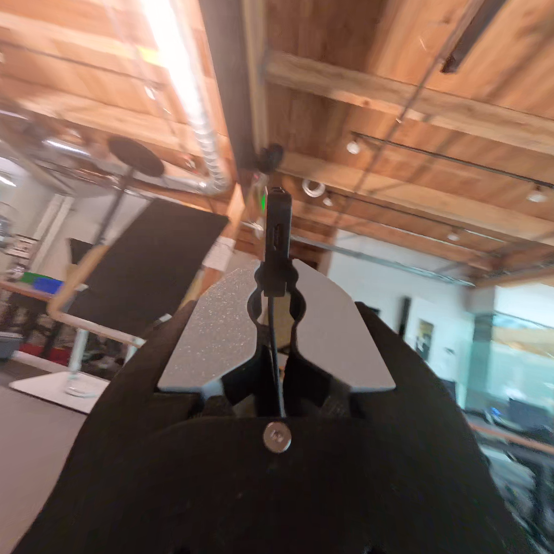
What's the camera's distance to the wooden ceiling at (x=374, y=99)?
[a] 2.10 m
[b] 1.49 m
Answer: [a]
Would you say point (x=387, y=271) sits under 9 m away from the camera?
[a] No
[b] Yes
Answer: [b]
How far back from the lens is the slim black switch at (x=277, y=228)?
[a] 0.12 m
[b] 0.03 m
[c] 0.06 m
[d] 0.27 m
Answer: [a]
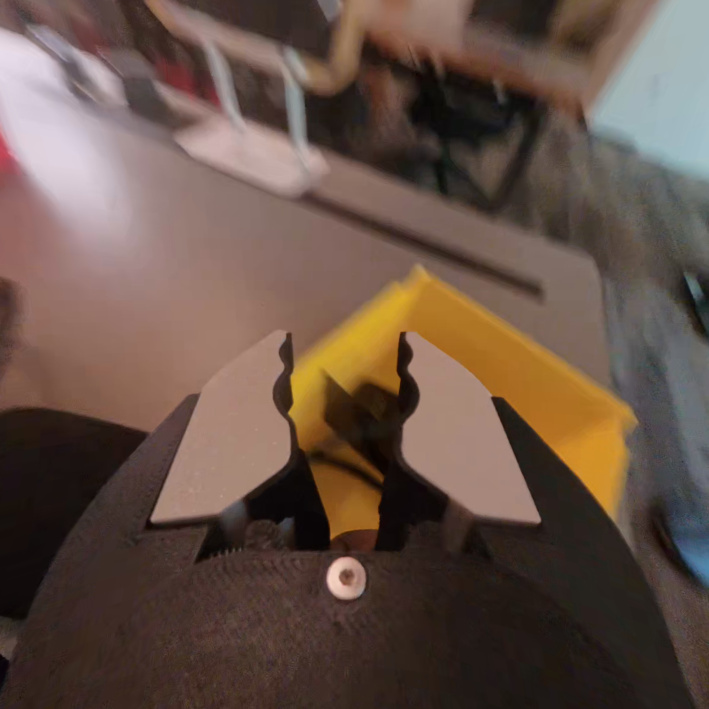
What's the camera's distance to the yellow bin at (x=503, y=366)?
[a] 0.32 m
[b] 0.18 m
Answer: [a]
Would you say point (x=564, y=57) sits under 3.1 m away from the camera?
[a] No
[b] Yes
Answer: [b]
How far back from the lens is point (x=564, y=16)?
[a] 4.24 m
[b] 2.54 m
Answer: [a]
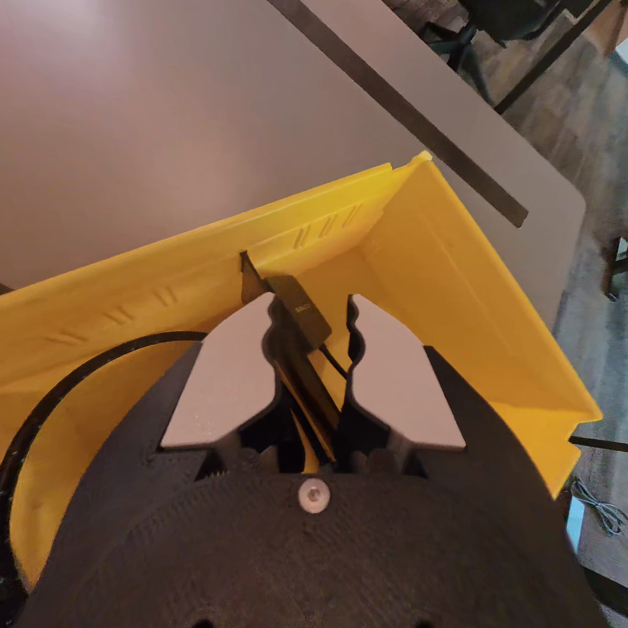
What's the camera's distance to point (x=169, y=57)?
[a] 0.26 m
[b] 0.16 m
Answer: [a]
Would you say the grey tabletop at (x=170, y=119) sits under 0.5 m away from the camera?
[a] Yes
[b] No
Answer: [a]
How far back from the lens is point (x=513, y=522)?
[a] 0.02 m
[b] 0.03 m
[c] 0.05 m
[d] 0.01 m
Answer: [c]
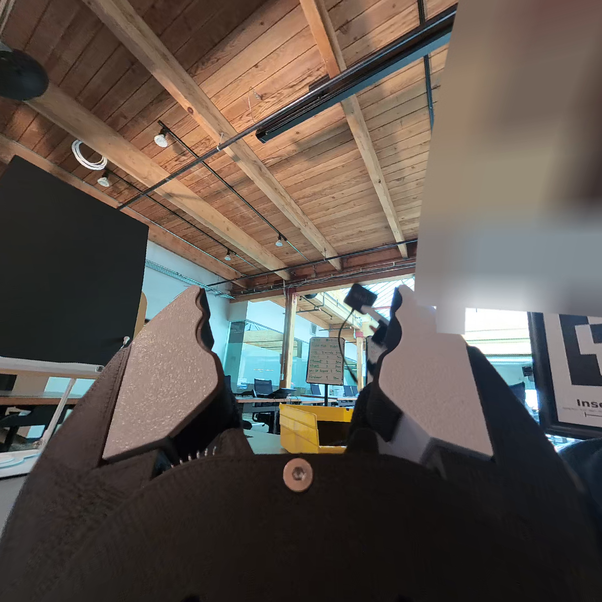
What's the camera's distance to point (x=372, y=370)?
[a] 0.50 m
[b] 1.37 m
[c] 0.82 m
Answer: [a]
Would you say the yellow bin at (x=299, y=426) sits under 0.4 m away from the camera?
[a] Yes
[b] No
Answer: [b]
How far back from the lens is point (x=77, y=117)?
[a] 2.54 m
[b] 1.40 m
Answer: [a]
